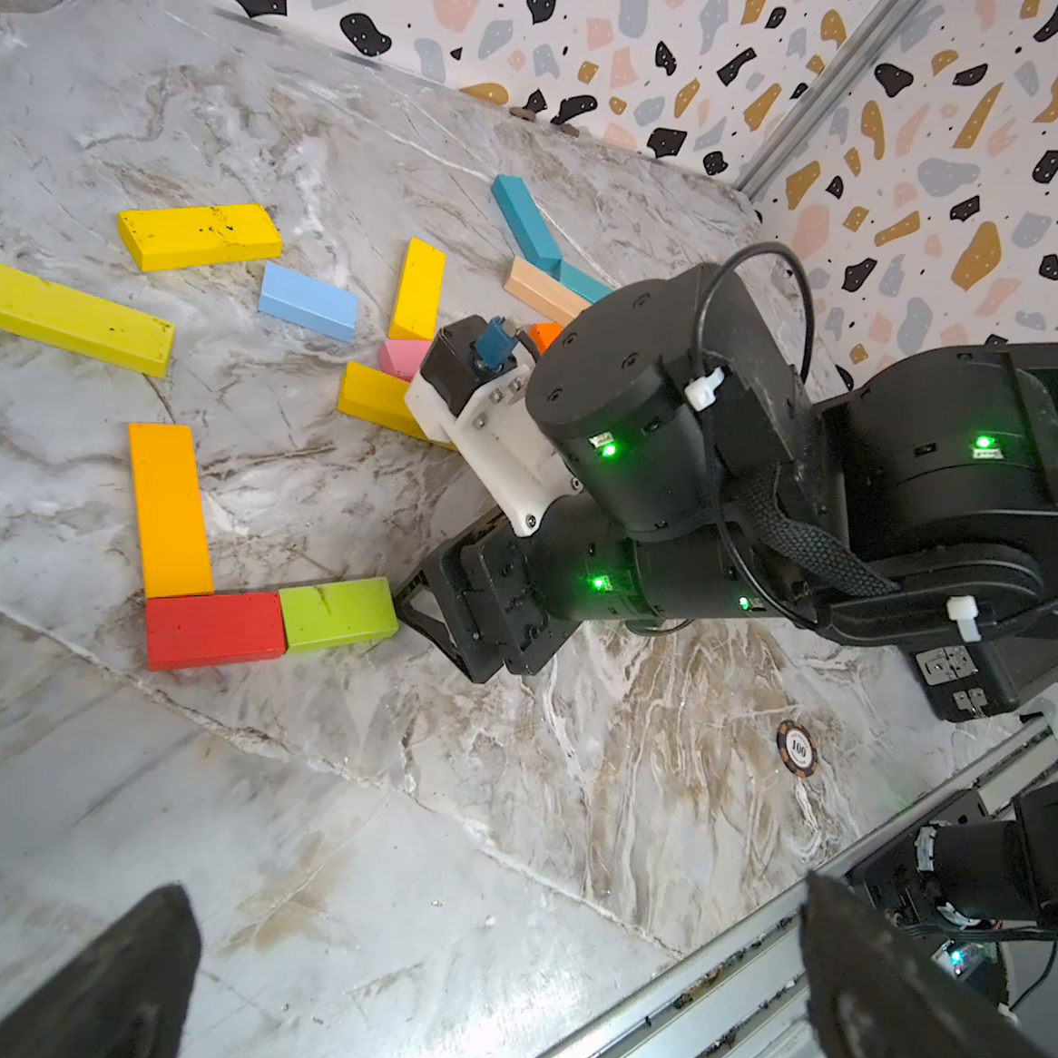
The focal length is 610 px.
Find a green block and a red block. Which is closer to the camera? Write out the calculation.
Green block: pixel (334, 614), depth ≈ 32.5 cm
Red block: pixel (212, 629), depth ≈ 29.2 cm
Comparison: 29.2 < 32.5
Closer to the camera: red block
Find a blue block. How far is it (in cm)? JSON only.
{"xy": [303, 300], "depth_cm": 39.2}
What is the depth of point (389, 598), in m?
0.343
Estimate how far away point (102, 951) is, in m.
0.080
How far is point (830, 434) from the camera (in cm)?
22.1
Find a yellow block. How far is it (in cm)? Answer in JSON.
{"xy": [13, 300], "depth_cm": 31.0}
